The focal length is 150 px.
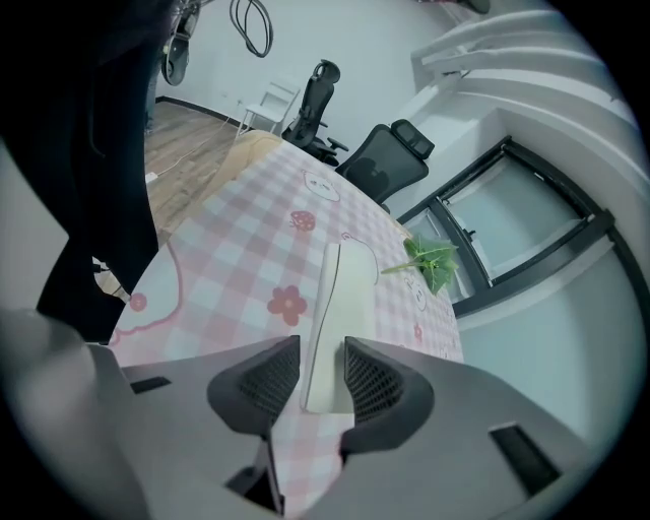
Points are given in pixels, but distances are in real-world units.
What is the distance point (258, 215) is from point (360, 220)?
0.202m

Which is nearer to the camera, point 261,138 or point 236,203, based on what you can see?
point 236,203

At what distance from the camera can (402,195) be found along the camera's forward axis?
1145 mm

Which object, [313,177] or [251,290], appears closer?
[251,290]

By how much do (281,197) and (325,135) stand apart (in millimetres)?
1964

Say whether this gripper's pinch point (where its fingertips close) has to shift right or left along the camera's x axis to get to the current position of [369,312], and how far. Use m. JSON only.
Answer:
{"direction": "right", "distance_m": 0.064}

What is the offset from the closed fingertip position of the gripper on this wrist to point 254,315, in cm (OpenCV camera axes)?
(-4.9, -1.0, 0.7)

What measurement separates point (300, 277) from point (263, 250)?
0.046 metres

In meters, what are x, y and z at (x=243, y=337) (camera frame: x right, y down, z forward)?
(-0.060, 0.057, 0.100)

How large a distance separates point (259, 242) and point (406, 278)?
0.294m

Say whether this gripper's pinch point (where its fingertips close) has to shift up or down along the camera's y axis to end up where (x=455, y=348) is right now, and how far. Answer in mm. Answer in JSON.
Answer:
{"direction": "down", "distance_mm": 203}

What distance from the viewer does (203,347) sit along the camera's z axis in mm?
81

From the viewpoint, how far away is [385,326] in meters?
0.193

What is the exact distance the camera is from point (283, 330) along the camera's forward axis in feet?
0.397

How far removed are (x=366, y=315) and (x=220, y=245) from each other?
0.174 metres

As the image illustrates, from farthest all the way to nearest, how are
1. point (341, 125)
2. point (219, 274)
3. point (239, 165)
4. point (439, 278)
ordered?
point (341, 125), point (439, 278), point (239, 165), point (219, 274)

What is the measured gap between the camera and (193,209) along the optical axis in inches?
4.64

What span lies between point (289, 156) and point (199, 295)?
296 mm

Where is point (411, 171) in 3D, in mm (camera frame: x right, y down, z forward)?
(634, -656, 921)

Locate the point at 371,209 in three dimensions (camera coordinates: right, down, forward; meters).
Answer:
(0.120, -0.133, 0.368)

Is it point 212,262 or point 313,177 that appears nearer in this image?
point 212,262

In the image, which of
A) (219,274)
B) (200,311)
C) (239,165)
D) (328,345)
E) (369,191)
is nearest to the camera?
(200,311)

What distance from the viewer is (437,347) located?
0.260 metres

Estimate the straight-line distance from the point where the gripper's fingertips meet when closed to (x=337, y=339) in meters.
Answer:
0.047

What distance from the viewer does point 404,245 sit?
0.397m

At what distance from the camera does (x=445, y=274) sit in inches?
13.26

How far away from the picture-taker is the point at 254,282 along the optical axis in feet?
0.413
